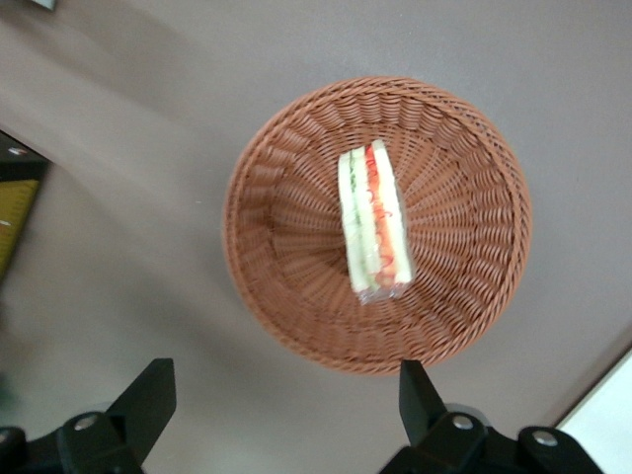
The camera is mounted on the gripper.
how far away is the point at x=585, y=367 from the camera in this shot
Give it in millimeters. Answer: roughly 435mm
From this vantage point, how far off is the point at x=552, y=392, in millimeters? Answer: roughly 446mm
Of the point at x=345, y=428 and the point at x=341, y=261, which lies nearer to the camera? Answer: the point at x=341, y=261
